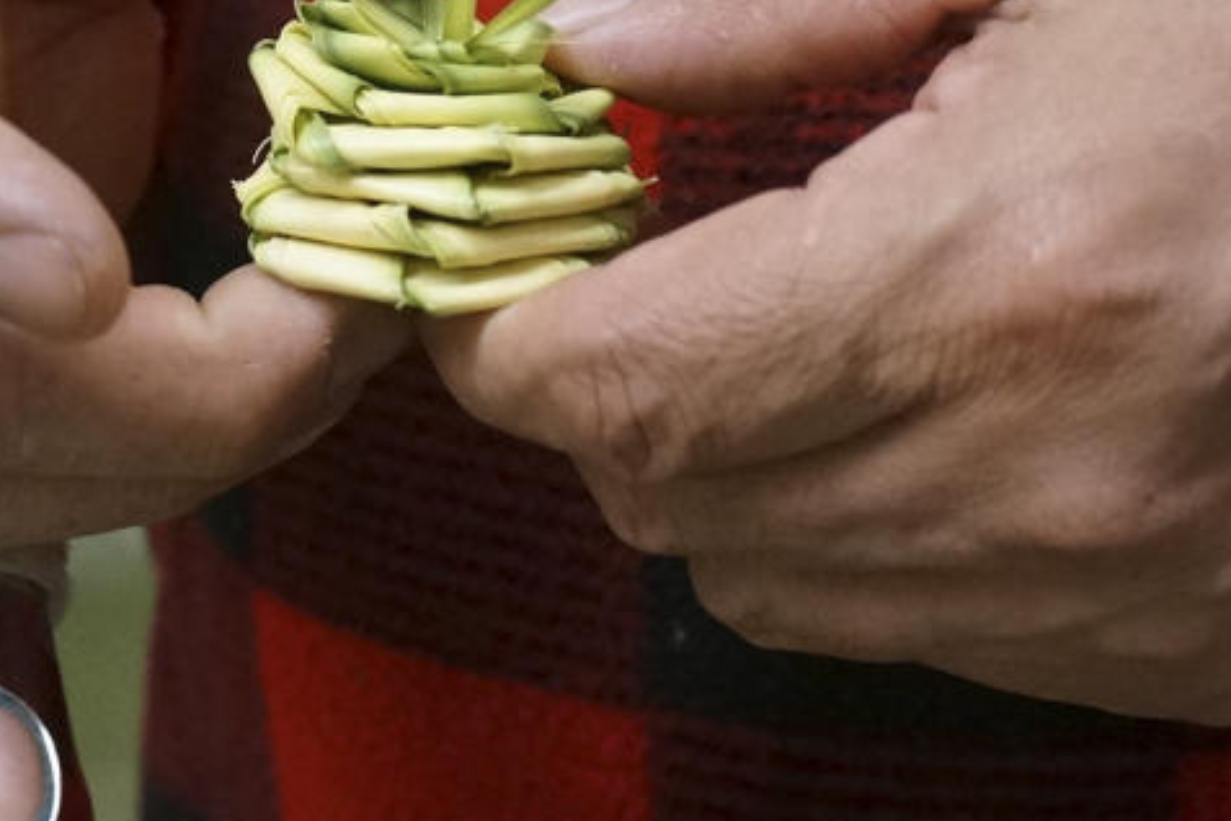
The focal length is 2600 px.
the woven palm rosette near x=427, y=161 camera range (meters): 0.25
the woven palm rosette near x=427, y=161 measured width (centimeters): 4
